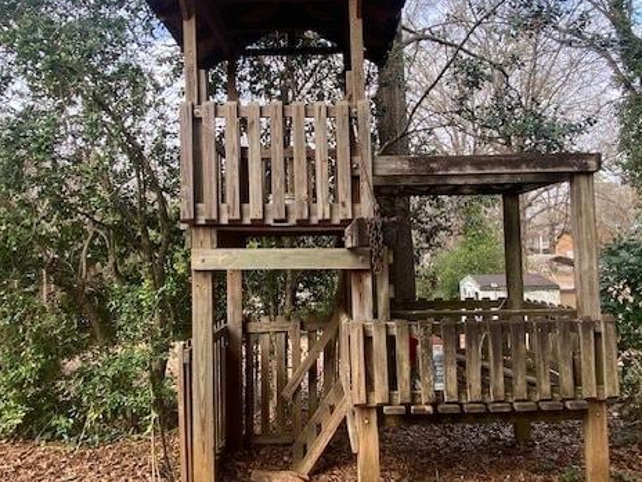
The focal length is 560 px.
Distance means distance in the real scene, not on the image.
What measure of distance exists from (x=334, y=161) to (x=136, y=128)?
10.4 feet

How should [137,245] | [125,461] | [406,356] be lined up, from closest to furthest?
[406,356] < [125,461] < [137,245]

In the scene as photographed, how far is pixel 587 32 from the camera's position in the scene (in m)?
10.3

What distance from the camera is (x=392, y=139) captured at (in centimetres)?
772

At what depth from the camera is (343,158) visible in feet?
15.0

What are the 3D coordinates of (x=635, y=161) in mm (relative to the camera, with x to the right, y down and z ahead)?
(6361, -1614, 11160)

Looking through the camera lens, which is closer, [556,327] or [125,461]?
[556,327]

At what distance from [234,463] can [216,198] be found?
9.57 ft

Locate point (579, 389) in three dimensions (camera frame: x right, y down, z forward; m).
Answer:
(2.09, 1.20, 4.59)

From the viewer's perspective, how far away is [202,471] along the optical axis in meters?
4.68

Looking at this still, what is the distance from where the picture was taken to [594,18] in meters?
11.7

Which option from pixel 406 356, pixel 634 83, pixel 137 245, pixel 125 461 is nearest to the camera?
pixel 406 356

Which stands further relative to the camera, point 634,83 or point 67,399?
point 634,83

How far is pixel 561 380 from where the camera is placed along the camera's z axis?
178 inches

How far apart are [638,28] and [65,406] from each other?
41.0ft

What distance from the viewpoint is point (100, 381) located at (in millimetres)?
6342

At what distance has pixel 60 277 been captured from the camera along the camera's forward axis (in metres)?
6.76

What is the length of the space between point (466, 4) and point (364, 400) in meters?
7.45

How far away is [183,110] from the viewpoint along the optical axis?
4479 mm

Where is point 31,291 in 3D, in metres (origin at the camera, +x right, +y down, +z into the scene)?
(-3.36, 0.58, 6.57)

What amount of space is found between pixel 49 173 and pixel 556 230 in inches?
1042

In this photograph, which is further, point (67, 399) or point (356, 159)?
point (67, 399)

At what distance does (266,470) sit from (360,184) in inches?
119
